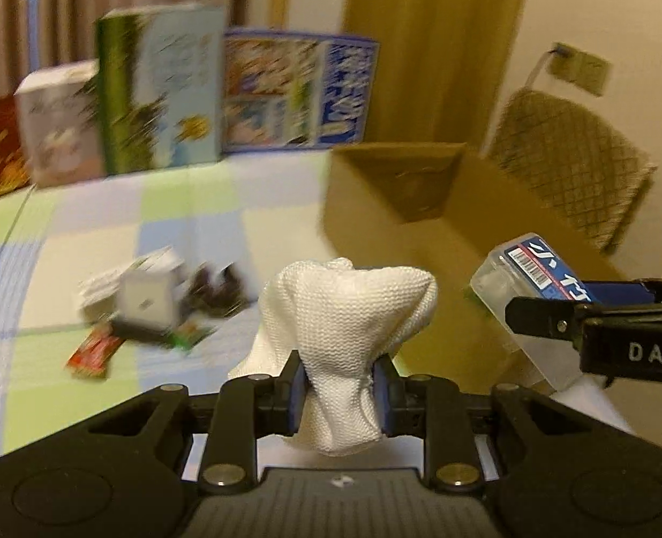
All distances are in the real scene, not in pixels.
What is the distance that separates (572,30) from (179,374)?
1041 mm

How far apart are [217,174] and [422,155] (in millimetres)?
334

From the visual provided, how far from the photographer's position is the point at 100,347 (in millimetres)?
339

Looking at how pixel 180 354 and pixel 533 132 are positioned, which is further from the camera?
pixel 533 132

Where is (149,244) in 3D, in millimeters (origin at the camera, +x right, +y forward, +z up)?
(-237, 483, 31)

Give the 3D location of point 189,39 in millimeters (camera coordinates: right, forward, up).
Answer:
(-215, 503, 341)

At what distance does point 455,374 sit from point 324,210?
0.288 meters

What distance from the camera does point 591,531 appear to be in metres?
0.039

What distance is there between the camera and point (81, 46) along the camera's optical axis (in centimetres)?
108.2

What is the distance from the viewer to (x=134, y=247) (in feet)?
1.555

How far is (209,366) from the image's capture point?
14.27 inches

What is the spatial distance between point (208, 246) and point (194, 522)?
473mm

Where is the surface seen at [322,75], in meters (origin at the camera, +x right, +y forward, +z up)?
(-0.017, 0.658, 0.346)

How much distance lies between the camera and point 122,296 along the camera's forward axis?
0.361 m

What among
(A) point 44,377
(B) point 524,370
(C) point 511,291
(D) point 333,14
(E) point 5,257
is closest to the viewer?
(C) point 511,291

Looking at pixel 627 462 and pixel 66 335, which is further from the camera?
pixel 66 335

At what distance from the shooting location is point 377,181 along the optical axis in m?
0.523

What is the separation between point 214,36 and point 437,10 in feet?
1.718

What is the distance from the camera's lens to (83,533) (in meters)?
0.040

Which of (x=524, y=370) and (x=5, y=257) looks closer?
(x=524, y=370)

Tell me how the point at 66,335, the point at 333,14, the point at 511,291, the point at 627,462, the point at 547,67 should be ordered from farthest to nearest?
1. the point at 547,67
2. the point at 333,14
3. the point at 66,335
4. the point at 511,291
5. the point at 627,462

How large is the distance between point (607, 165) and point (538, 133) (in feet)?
0.675

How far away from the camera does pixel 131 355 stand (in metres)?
0.355
